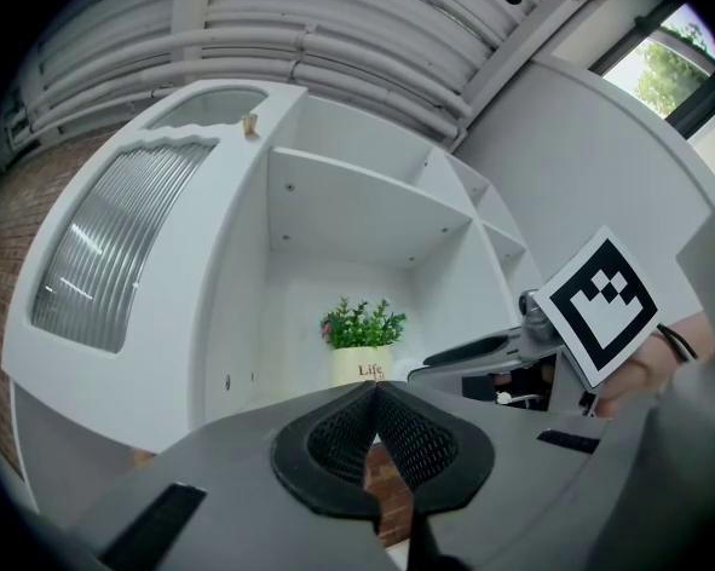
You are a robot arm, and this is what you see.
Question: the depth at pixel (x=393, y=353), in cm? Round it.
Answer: 41 centimetres

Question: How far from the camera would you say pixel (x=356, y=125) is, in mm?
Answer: 414 millimetres

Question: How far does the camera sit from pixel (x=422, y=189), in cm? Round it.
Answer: 51 centimetres

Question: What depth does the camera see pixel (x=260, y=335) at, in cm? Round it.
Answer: 33 centimetres

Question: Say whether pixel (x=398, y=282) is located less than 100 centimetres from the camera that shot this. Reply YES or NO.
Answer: YES

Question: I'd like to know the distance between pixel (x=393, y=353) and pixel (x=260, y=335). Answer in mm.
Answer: 291 millimetres

